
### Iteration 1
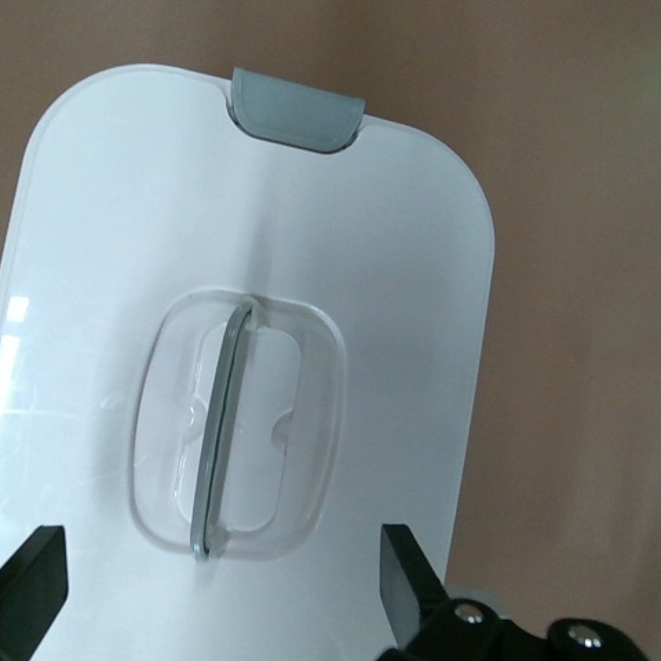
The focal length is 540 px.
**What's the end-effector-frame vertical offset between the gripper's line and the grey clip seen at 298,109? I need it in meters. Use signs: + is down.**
-0.165

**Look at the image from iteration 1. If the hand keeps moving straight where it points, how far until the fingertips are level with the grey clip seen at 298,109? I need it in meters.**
0.112


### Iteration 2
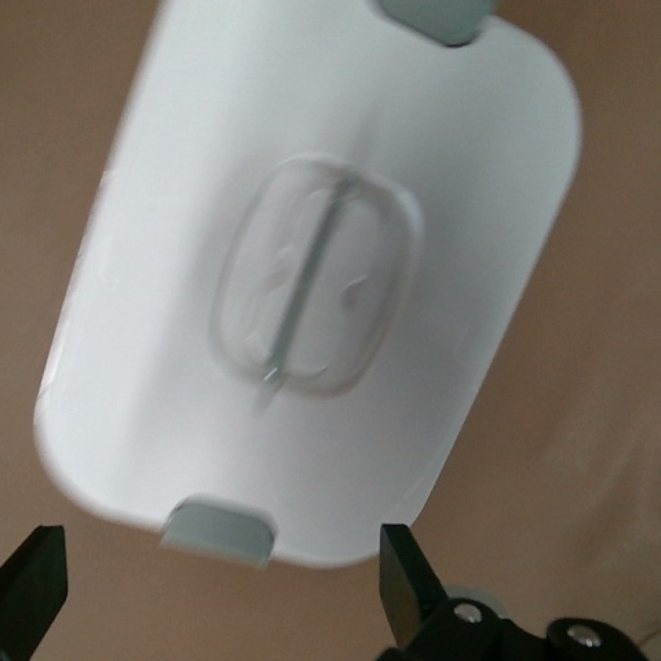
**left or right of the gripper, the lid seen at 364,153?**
right

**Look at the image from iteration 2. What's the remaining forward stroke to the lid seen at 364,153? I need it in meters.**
0.126

